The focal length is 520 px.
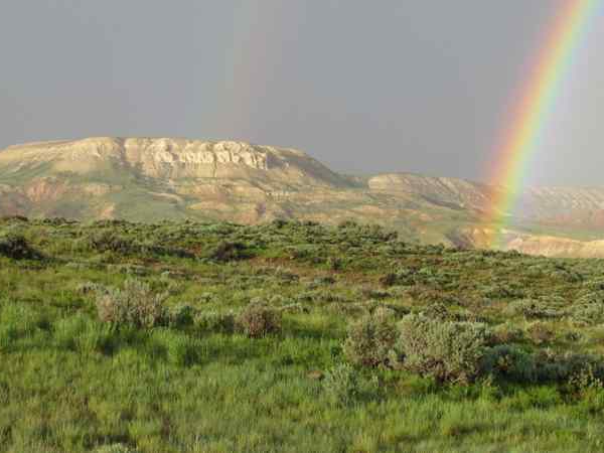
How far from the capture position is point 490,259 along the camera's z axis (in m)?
37.7

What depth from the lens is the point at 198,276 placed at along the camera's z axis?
59.9 feet

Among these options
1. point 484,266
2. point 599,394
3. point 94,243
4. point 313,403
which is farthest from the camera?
point 484,266

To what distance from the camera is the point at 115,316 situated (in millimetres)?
8604

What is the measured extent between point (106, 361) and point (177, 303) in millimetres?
4670

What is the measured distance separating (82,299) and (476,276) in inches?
969

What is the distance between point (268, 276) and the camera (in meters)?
20.1

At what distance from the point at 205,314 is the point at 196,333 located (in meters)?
0.97

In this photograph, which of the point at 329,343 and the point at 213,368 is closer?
the point at 213,368

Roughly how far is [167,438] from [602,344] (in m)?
11.3

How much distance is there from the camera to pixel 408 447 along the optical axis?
490cm

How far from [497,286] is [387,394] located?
70.6ft

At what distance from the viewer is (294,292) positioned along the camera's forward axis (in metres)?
16.4

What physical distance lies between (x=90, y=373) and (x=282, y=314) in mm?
5329

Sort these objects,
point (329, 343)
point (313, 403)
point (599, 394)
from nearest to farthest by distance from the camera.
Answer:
point (313, 403)
point (599, 394)
point (329, 343)

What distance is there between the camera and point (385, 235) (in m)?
46.8

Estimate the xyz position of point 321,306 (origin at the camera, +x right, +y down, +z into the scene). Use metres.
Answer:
(0.52, 2.09, 13.68)

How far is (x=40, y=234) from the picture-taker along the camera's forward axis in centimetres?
2836

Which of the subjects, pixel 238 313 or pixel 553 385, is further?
pixel 238 313

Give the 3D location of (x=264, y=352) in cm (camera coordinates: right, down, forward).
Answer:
(-57, 193, 803)

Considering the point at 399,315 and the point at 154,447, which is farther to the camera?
the point at 399,315

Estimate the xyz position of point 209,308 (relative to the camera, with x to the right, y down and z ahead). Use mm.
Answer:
(-1960, 1757, 11333)

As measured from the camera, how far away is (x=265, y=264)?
26905mm
